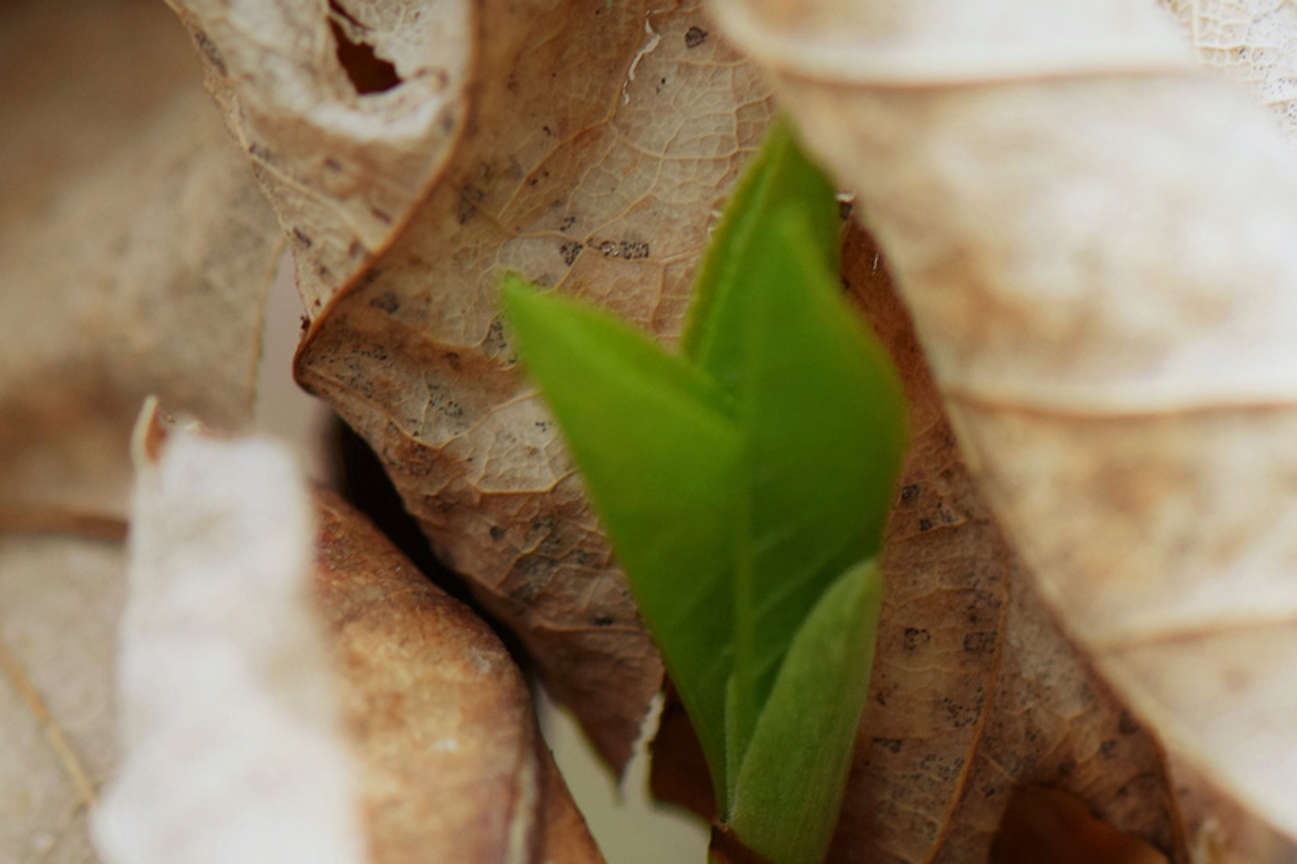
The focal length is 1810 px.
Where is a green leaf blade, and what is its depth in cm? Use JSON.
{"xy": [650, 480], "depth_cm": 6.0}
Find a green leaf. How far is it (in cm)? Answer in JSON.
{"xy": [800, 449], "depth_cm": 5.9}
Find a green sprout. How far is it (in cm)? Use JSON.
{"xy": [746, 540], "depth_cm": 6.2}
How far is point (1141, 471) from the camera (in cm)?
6.0
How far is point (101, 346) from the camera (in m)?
0.091
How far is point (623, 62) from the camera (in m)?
0.074
